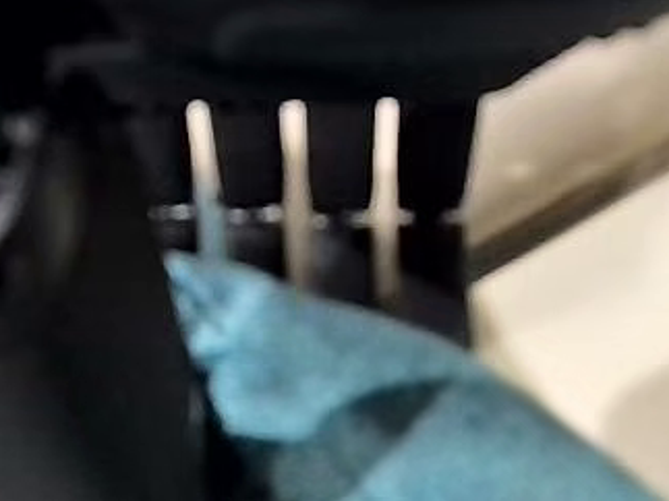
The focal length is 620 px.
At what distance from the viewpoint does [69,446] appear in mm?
74

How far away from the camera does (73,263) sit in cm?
6.6

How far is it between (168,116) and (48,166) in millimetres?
57

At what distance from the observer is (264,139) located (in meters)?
0.129

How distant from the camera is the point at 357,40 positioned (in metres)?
0.059

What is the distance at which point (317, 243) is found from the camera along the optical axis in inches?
5.52

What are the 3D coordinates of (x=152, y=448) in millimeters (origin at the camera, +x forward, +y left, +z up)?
(85, 24, -26)

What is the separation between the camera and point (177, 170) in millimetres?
133

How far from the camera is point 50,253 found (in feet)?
0.207

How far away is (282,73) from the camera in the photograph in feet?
0.210

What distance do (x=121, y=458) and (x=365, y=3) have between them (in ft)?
0.204

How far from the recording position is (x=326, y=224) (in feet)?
0.465

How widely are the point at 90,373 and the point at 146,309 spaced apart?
1.1 centimetres

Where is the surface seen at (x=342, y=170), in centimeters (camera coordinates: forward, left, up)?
(13.5, -0.2, 1.7)

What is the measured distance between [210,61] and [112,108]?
15mm

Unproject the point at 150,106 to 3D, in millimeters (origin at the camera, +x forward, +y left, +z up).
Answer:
(71, 21, 17)

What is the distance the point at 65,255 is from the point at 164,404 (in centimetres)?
3.0

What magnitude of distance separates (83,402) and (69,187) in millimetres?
25
